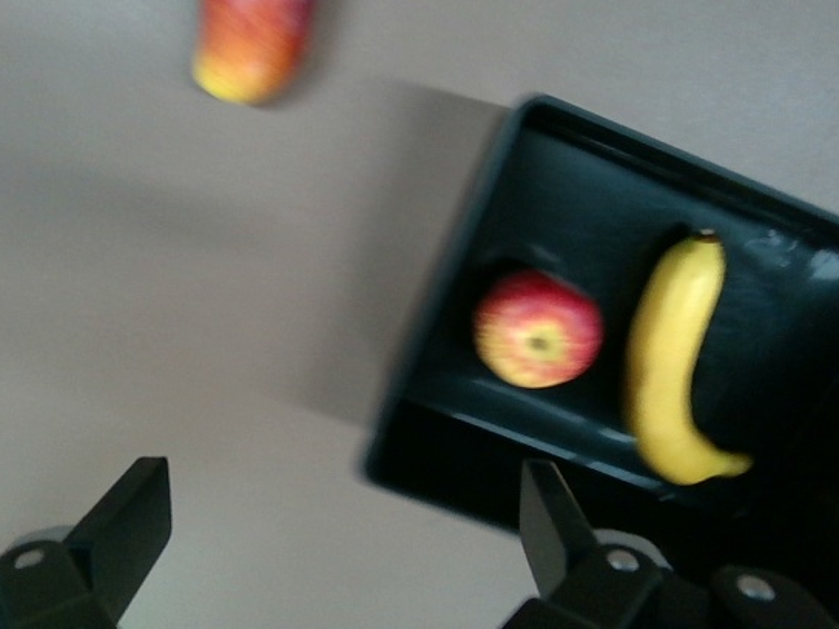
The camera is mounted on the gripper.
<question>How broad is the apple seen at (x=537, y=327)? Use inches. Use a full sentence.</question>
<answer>Side to side, the width of the apple seen at (x=537, y=327) is about 3.0 inches.</answer>
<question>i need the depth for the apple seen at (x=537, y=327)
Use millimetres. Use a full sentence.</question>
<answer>The apple seen at (x=537, y=327) has a depth from the camera of 356 millimetres.</answer>
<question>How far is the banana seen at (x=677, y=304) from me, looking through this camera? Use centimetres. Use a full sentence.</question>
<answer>The distance between the lens and the banana seen at (x=677, y=304) is 38.1 centimetres.</answer>
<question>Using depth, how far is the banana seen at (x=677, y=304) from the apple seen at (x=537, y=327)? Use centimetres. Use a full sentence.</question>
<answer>As the crow flies, the banana seen at (x=677, y=304) to the apple seen at (x=537, y=327) is 10.0 centimetres.</answer>
